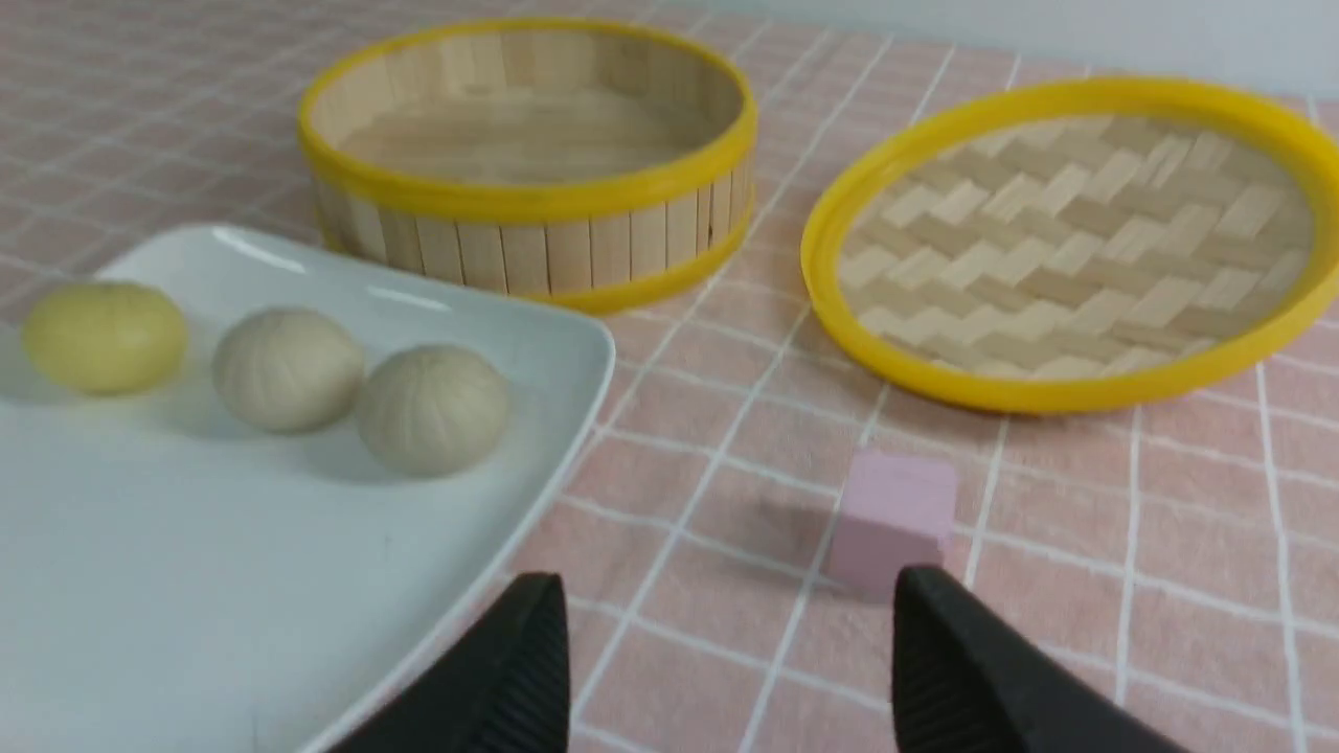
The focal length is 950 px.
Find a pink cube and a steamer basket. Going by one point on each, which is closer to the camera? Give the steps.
Pink cube: pixel (894, 508), depth ≈ 29.5 cm
Steamer basket: pixel (527, 144), depth ≈ 51.8 cm
Comparison: 29.5 < 51.8
Closer: pink cube
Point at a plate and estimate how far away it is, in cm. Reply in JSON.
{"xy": [244, 578], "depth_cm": 30.6}
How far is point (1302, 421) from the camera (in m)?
0.39
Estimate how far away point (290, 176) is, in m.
0.53
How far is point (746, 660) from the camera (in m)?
0.29
